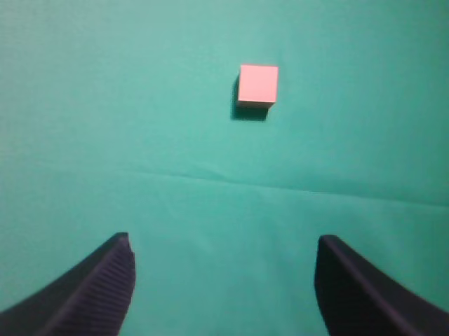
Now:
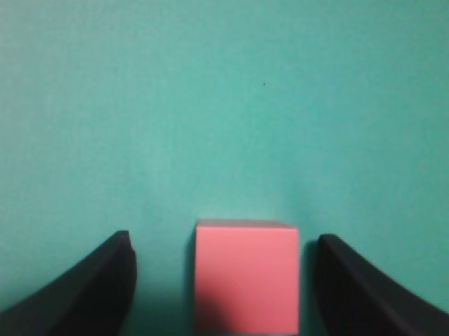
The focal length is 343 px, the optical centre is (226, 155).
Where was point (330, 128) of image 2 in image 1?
[292, 36]
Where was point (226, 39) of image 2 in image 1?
out of view
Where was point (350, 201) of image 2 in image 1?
[300, 69]
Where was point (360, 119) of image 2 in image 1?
[306, 32]
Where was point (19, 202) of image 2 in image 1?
[160, 67]
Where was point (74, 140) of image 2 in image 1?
[181, 41]
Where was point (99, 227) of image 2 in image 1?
[193, 78]
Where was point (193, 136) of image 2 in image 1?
[232, 40]
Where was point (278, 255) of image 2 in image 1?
[266, 76]
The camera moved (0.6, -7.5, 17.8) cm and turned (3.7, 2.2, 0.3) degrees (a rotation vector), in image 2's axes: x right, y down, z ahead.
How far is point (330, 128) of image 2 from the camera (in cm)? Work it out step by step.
In image 1: (292, 36)
Lens distortion: small
Without the rotation = (292, 36) rotated by (-3.7, -2.2, -0.3) degrees = (277, 61)
Parallax in y = 61 − 128 = -67 px
Pixels from centre = 61 − 155 = -94 px
Depth = (focal length × move down − pixels from centre × move ahead) / parallax = (343 × (-7.5) − (-94) × 17.8) / (-67) = (-2572.5 − (-1673.2)) / (-67) = -899.3 / (-67) = 13.4 cm
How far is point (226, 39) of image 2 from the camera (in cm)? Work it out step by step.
In image 1: out of view, so can't triangulate
Depth ≈ 13.8 cm
